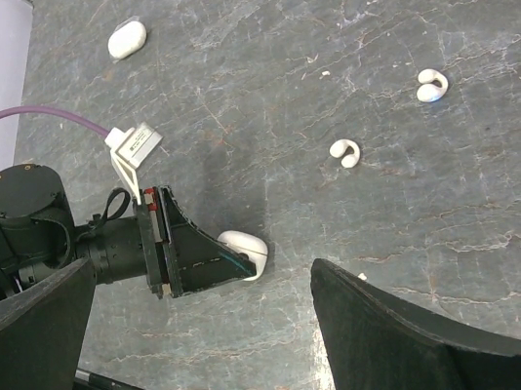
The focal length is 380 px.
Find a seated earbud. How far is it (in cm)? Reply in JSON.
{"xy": [428, 93], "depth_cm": 31.6}
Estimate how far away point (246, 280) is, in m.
0.399
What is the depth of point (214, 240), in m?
0.355
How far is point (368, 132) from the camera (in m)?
0.348
